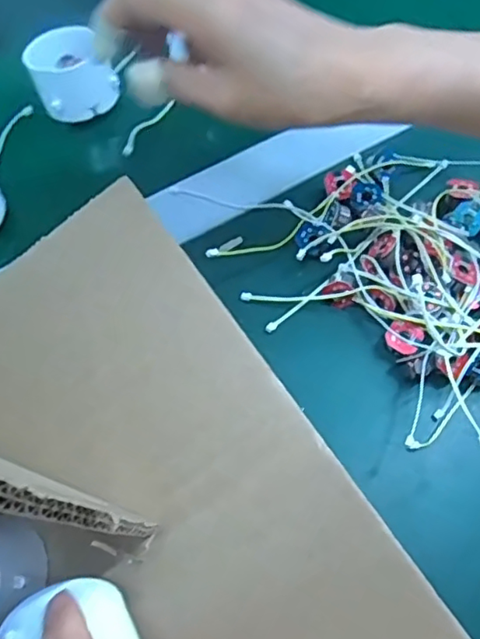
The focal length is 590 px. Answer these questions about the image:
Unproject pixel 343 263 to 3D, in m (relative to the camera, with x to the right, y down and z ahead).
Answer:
(0.060, -0.032, 0.345)

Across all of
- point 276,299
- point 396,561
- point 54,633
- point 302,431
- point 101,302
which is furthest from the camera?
point 276,299

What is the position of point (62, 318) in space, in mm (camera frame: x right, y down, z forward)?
(-87, 0, 297)

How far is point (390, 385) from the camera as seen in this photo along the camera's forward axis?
13.06 inches

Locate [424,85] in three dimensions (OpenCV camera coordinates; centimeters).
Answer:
(8.3, -10.4, 27.4)

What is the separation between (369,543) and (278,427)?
0.061m

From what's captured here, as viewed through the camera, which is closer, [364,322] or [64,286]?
[64,286]

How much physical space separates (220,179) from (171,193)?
0.033 meters

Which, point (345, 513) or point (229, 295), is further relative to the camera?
point (229, 295)

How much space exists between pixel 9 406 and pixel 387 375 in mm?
200

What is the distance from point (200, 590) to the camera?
9.34 inches

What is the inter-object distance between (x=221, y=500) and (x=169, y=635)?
58 mm

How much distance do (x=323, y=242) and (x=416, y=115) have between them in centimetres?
8.8

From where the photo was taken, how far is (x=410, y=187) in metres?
0.388

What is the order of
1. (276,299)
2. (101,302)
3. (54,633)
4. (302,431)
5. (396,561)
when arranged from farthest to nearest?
1. (276,299)
2. (101,302)
3. (302,431)
4. (396,561)
5. (54,633)

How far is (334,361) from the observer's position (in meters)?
0.336

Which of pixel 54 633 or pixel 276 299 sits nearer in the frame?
pixel 54 633

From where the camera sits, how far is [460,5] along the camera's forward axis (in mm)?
1568

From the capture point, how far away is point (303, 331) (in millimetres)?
342

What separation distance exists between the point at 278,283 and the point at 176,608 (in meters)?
0.189

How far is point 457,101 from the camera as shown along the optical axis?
276mm

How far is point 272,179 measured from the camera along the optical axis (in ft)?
1.267

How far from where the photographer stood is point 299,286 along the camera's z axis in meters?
0.353
